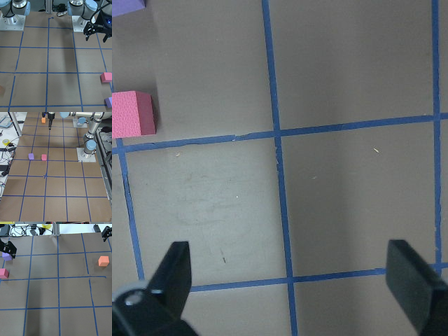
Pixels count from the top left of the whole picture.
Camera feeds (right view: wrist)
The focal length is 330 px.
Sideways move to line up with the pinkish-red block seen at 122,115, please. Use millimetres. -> 205mm left
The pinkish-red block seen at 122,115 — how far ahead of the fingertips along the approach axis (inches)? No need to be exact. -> 11in
